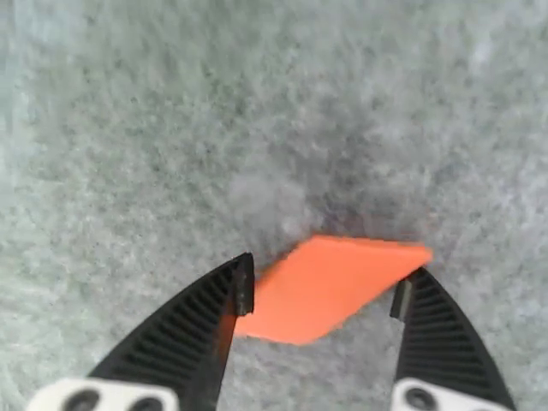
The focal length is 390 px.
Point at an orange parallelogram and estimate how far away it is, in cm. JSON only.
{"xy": [343, 278], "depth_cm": 11.9}
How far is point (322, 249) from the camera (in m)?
0.116
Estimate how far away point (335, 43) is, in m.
0.107
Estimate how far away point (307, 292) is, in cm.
12.3
